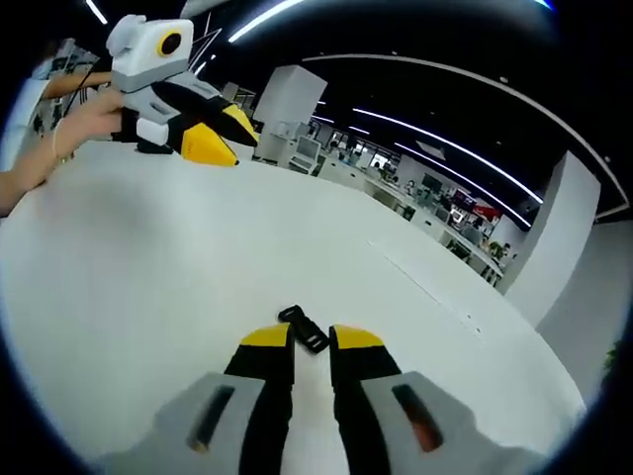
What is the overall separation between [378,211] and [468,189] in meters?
4.964

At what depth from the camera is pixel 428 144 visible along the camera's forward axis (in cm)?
437.0

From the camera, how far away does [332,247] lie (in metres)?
0.327

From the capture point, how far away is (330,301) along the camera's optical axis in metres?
0.210

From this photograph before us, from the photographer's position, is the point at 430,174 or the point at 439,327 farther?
the point at 430,174

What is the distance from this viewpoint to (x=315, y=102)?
15.109 ft

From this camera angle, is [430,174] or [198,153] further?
[430,174]

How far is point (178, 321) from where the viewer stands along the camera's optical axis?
0.113 meters

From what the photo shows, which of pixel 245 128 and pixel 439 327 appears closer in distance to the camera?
pixel 245 128

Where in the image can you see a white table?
(119, 297)

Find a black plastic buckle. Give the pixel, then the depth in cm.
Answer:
[303, 329], 15.2 cm

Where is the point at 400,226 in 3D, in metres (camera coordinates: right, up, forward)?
(0.327, 0.038, 0.761)

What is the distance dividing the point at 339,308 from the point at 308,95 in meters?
5.544

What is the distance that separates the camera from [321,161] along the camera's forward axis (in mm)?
3409

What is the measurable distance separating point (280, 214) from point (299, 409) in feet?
0.976

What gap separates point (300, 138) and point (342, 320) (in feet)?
12.073

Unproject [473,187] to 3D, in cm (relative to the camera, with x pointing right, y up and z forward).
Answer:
(395.7, 121.7, 402.7)

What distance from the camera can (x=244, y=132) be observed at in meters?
0.177

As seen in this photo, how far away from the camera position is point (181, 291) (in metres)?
0.135
